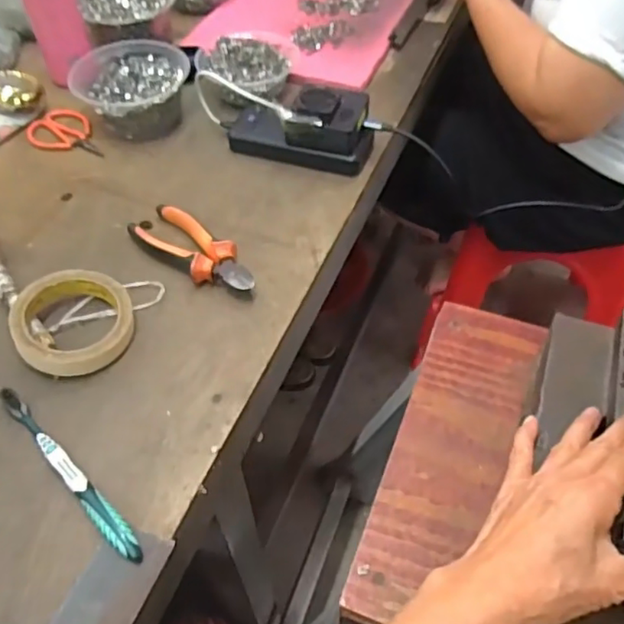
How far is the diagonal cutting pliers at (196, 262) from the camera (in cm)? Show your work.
Edges: (156, 210), (255, 281)
Actual span across the line of sight: about 11.8 cm
Span in pixels = sqrt((255 - 156)^2 + (281 - 210)^2) = 122 px
Focal length: about 600 px
Depth = focal length * actual span / span in pixels = 600 * 11.8 / 122 = 58.0 cm
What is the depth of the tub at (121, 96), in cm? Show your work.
Edges: (67, 79), (186, 79)
Actual span across the line of sight: about 14.3 cm
Span in pixels = 186 - 67 = 119 px
Depth = focal length * actual span / span in pixels = 600 * 14.3 / 119 = 72.1 cm
